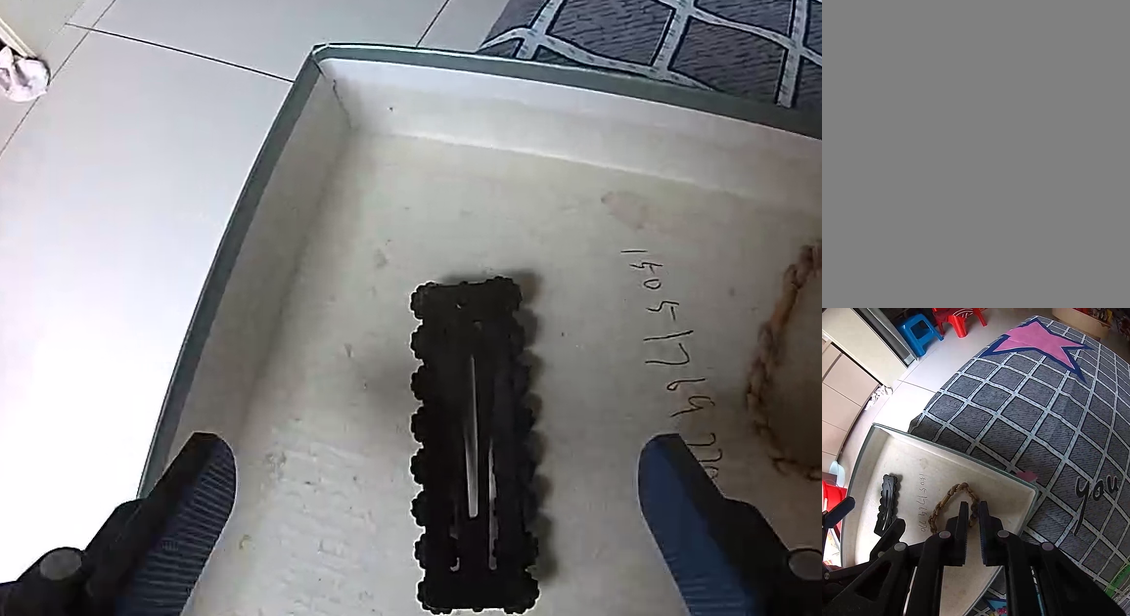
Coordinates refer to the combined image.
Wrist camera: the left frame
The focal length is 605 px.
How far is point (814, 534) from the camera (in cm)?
12.1
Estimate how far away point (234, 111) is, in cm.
92.4
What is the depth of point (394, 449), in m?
0.148
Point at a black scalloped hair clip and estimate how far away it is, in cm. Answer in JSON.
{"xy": [478, 449], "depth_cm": 13.8}
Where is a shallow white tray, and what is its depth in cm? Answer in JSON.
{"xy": [333, 157], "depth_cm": 17.3}
